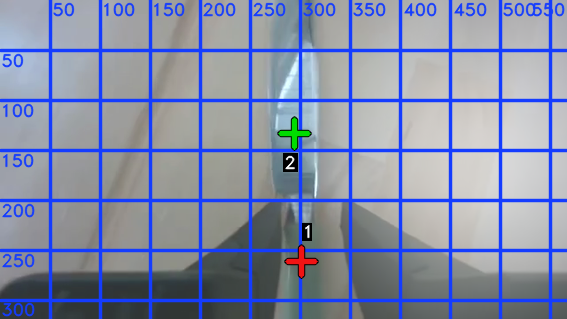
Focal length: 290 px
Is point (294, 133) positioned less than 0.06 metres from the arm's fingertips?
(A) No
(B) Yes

B

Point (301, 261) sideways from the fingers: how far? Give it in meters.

left by 0.004 metres

